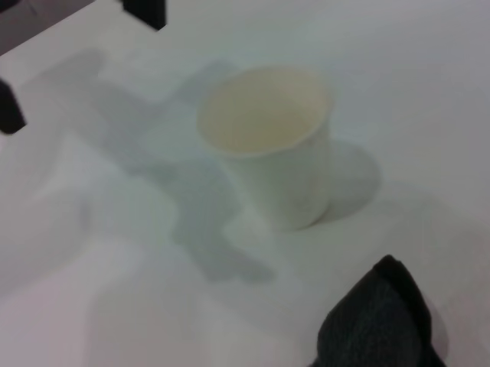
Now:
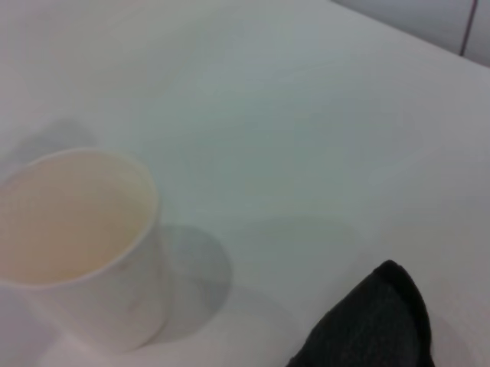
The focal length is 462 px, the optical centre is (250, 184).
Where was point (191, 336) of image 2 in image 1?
[339, 219]
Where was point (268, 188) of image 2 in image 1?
[396, 104]
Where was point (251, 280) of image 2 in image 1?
[388, 177]
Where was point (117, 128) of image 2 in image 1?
[253, 67]
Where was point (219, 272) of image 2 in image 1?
[358, 172]
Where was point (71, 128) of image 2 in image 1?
[215, 70]
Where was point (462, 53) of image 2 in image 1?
out of view
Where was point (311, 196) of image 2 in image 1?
[438, 107]
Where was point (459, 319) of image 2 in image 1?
out of view
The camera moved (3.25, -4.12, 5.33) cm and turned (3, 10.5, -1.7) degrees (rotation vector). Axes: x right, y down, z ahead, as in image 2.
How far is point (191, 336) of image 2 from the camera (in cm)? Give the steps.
Same point in image 1: (339, 219)
Lens distortion: small
With the camera's turn undone = (339, 219) rotated by (-3, -10.5, 1.7) degrees = (252, 244)
Disparity in y = 244 - 336 = -92 px
Pixels from centre = 244 - 184 = 60 px
Depth = (focal length · move down - pixels from centre · move ahead) / disparity = (462 · (-4.12) - 60 · 5.33) / (-92) = (-1903.44 - 319.8) / (-92) = -2223.24 / (-92) = 24.2 cm
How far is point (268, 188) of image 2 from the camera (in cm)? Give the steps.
Same point in image 1: (396, 104)
Lens distortion: small
With the camera's turn undone = (396, 104) rotated by (-3, -10.5, 1.7) degrees = (308, 134)
Disparity in y = 134 - 188 = -54 px
Pixels from centre = 134 - 184 = -50 px
Depth = (focal length · move down - pixels from centre · move ahead) / disparity = (462 · (-4.12) - (-50) · 5.33) / (-54) = (-1903.44 - (-266.5)) / (-54) = -1636.94 / (-54) = 30.3 cm
